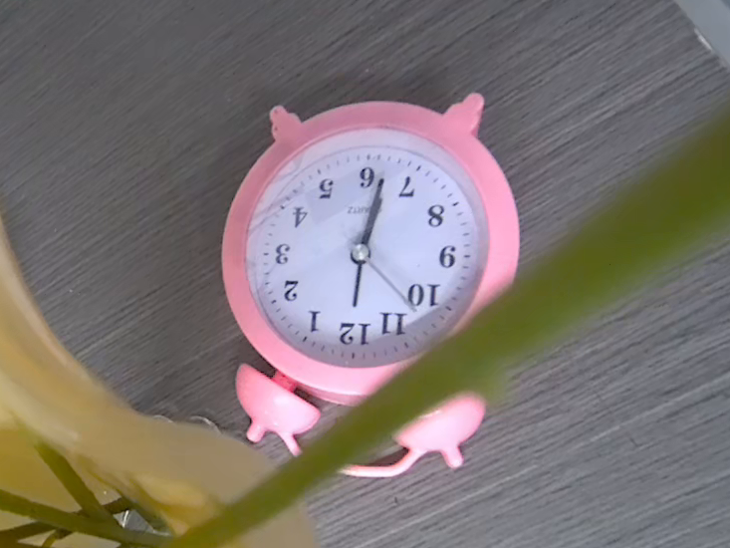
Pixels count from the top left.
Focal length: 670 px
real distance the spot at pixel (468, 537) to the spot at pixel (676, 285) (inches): 5
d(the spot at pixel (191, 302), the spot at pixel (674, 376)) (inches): 7
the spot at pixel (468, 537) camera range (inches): 11
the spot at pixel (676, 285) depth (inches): 12
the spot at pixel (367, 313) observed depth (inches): 11
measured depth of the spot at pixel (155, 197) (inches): 13
